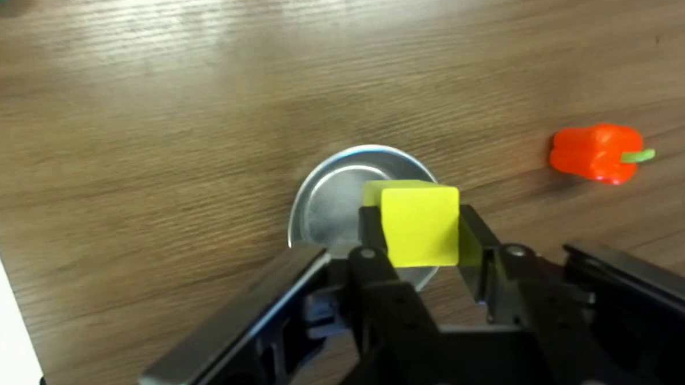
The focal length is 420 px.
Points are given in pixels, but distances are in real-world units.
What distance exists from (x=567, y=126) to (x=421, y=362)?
37.2 centimetres

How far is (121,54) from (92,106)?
0.138 feet

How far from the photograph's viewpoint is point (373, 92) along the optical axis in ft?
1.125

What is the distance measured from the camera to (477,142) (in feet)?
1.204

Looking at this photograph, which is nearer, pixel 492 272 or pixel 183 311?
pixel 492 272

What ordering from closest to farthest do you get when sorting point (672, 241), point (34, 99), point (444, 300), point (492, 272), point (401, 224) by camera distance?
point (492, 272) → point (401, 224) → point (34, 99) → point (444, 300) → point (672, 241)

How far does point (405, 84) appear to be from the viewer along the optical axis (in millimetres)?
347

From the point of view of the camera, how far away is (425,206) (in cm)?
15.9

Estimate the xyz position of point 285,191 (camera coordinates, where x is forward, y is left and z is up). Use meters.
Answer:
(0.342, 0.046, 0.001)

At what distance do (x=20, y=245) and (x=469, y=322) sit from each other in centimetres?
37.3

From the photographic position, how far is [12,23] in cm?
28.8

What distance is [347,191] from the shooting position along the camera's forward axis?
34.5cm

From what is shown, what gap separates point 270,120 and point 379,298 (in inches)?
10.03

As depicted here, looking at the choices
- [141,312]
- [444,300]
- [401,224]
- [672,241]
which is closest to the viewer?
[401,224]

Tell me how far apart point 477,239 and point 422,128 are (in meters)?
0.227

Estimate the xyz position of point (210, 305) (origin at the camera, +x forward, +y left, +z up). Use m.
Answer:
(0.344, 0.107, -0.092)

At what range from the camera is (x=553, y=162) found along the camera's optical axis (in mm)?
372

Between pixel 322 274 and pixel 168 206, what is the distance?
0.243 metres

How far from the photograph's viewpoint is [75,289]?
32.2cm

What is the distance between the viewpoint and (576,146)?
13.46 inches

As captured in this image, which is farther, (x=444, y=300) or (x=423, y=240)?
(x=444, y=300)

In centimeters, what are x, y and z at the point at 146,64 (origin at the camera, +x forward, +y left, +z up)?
(30.8, 14.2, 9.3)

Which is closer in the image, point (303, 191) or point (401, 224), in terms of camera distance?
point (401, 224)
